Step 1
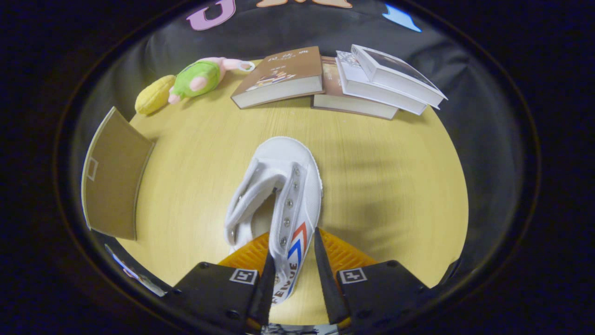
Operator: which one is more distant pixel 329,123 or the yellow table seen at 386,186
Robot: Pixel 329,123.
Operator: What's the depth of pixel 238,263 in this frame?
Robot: 8.1 cm.
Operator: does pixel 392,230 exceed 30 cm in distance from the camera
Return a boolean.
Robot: False
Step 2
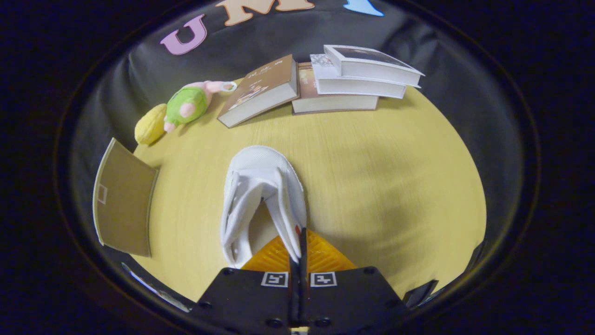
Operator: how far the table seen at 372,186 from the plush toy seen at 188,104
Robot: 41.5 cm.
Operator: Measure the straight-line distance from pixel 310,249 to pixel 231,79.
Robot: 82.8 cm.
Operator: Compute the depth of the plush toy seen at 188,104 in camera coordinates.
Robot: 24.7 cm.
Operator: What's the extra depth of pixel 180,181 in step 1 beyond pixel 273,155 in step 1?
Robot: 3.1 cm.
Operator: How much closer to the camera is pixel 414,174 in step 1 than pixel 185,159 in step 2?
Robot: 6.2 cm.
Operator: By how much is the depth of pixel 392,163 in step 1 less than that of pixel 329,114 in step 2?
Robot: 4.8 cm.
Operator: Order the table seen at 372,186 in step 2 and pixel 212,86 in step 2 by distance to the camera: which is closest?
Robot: The table seen at 372,186 in step 2.
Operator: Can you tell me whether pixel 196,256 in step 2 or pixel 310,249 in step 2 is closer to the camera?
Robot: Pixel 310,249 in step 2.
